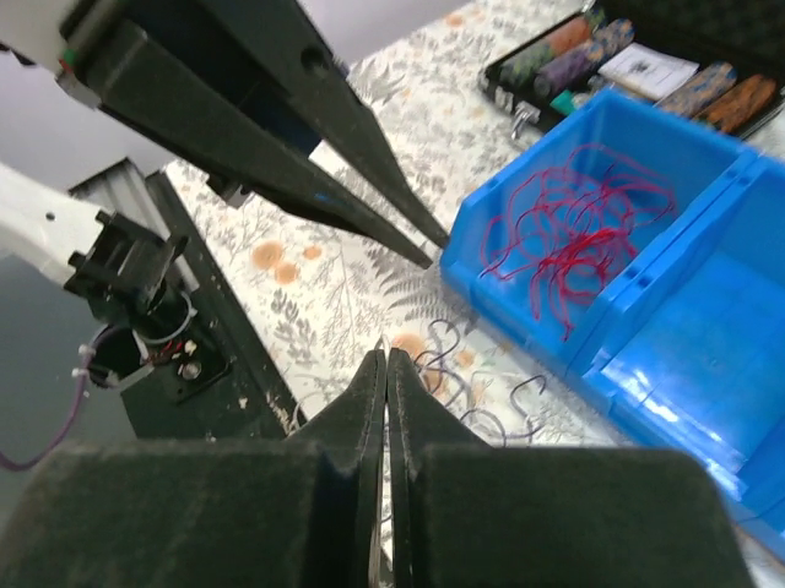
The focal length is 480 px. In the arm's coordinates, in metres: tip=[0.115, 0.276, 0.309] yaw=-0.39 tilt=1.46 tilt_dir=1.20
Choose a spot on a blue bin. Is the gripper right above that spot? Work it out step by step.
Blue bin: pixel (696, 158)
Spot straight below the gripper: (453, 521)
Offset right in the image ≈ 0.243 m
Offset up in the image ≈ 0.282 m
Image right, in the arm's axes = (cos(yaw), sin(yaw)) = (cos(-0.39), sin(-0.39)) = (0.925, -0.380)
Image up, in the arm's axes = (-sin(yaw), cos(yaw)) = (0.380, 0.925)
Move = offset right × image right + offset up × image up = 0.243 × (0.925, -0.380) + 0.282 × (0.380, 0.925) = (0.332, 0.169) m
Target = tip + move = (0.115, 0.276) + (0.332, 0.169) = (0.447, 0.445) m
Length of the move = √(0.332² + 0.169²) = 0.373 m
Lined up (within 0.02 m)? 0.373 ≥ 0.02, so no
